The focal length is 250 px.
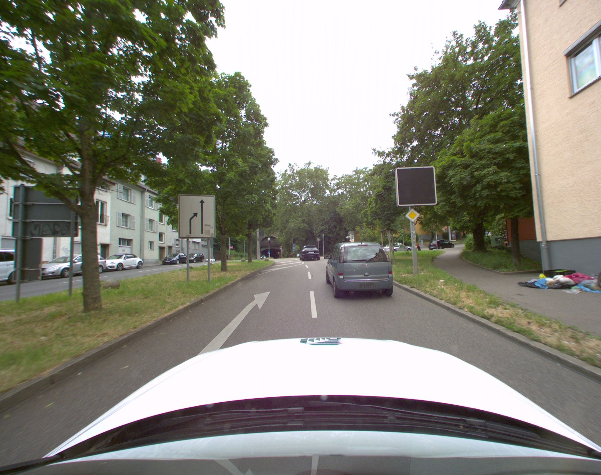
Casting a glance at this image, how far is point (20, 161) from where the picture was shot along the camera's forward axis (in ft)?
17.9

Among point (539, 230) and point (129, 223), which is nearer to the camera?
point (539, 230)

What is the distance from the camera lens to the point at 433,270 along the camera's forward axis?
415 inches

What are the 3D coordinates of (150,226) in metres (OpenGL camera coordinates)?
(-19.47, 1.42, -34.28)

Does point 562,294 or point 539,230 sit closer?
point 562,294

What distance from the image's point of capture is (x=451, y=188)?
10650mm

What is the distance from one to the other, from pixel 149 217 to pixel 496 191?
36.3 metres

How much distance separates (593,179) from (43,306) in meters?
14.5

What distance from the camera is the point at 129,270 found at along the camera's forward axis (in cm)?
2258

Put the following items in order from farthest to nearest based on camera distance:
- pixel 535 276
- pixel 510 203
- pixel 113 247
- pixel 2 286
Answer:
pixel 113 247 → pixel 2 286 → pixel 510 203 → pixel 535 276

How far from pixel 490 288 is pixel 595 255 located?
8.44ft

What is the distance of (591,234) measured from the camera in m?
6.15

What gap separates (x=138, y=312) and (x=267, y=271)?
995cm

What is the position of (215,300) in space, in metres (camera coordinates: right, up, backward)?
(-2.41, -1.77, -7.33)

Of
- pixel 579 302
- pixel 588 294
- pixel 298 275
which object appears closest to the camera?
pixel 579 302

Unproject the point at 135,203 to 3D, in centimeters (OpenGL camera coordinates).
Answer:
(-1959, 391, -3151)

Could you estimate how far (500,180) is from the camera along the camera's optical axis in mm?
8447

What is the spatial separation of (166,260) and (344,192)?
124 ft

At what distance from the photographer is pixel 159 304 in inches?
250

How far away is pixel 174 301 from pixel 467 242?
1179 inches

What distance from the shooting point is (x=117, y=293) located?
7904 millimetres

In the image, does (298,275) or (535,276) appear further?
(298,275)

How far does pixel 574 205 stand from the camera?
21.6ft
